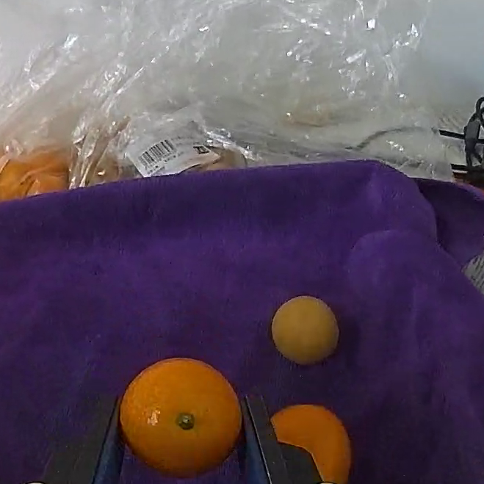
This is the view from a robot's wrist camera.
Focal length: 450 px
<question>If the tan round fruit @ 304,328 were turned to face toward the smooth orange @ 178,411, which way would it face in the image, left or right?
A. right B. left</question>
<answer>B.</answer>
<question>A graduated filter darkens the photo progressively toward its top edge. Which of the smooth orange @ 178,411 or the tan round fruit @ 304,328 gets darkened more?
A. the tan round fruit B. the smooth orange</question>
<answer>A.</answer>
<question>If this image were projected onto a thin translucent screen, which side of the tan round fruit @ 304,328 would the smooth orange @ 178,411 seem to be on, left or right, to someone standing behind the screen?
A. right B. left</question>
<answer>A.</answer>
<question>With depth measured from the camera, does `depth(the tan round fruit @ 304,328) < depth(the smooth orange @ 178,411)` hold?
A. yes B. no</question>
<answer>B.</answer>
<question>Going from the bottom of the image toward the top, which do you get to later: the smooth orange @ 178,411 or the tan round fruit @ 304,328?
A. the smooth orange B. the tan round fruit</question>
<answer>B.</answer>
